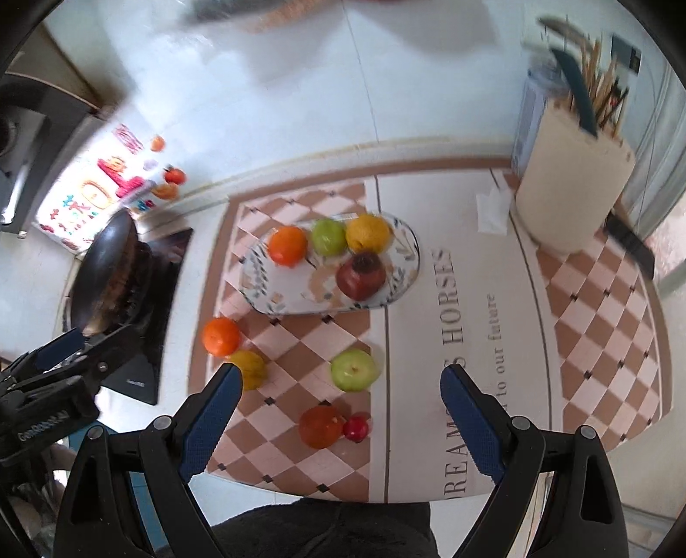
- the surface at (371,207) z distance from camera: 45 cm
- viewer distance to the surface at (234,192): 55 cm
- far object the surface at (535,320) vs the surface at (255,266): the surface at (255,266)
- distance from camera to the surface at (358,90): 36 cm
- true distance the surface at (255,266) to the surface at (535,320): 44 cm
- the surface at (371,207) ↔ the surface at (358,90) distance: 21 cm
